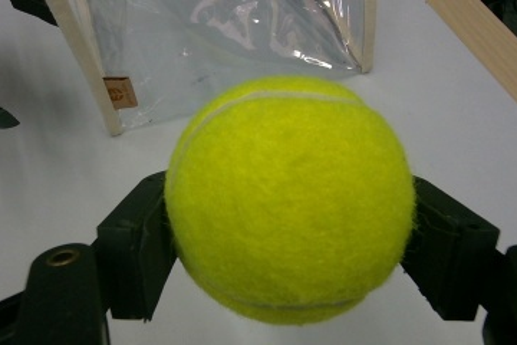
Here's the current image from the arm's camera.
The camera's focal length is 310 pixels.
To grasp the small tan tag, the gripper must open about 1.7 centimetres.
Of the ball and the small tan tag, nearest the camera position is the ball.
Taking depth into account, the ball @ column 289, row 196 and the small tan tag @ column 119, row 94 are 20.8 centimetres apart.
